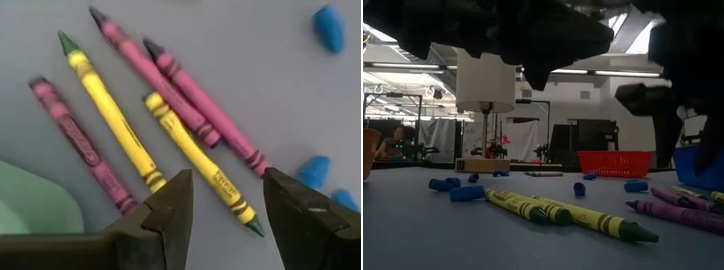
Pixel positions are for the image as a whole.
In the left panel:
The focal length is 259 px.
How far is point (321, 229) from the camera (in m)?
0.064
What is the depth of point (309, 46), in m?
0.137
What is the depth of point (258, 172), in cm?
13.0
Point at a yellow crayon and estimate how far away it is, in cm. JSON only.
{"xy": [199, 163], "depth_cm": 12.4}
